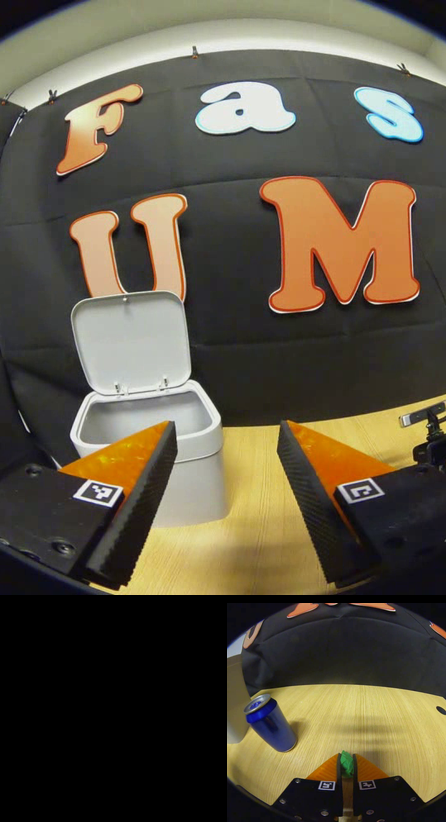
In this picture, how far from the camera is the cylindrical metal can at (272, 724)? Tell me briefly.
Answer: Depth: 133mm.
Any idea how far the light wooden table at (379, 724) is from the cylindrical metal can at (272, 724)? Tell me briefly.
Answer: Somewhere around 222mm.
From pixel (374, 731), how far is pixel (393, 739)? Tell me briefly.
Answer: 47mm
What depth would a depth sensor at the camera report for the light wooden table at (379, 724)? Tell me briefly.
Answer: I'd estimate 208mm.
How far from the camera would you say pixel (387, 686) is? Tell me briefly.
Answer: 364mm, roughly.
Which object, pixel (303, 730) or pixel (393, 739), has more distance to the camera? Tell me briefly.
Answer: That's pixel (303, 730).
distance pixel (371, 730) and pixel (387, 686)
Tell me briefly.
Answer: I get 279mm.
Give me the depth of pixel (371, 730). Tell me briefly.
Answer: Roughly 198mm.
